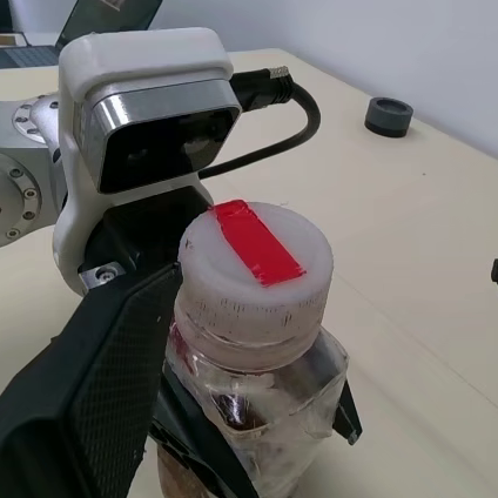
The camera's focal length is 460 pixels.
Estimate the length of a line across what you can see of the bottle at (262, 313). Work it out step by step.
Physical size ≈ 7.4 cm
Opposite edges: (243, 467), (276, 207)
Size in the image = √((276 − 243)² + (467 − 207)²) = 262 px
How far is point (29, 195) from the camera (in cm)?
20.7
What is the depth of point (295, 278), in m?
0.116
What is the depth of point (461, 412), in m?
0.298
